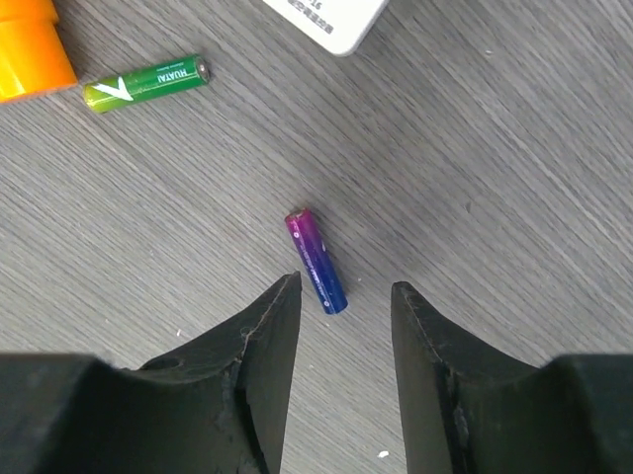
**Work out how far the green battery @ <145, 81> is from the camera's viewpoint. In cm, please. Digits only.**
14.3

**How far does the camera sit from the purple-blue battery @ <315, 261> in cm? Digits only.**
16.4

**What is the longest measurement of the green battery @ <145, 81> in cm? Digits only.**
4.5

